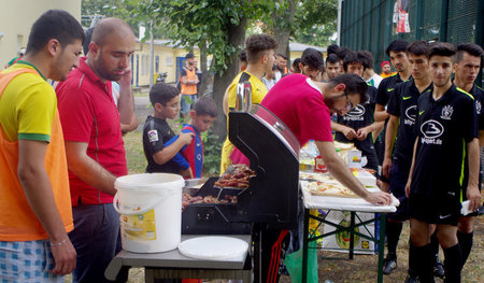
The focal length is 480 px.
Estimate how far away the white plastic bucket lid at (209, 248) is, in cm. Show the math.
Opposite edges: (178, 246), (248, 249)
Real span ~ 32.0 cm
Span in the image = sqrt((248 - 178)**2 + (249 - 246)**2) = 70 px
Depth = focal length * real span / span in the image = 480 * 32.0 / 70 = 219.4 cm
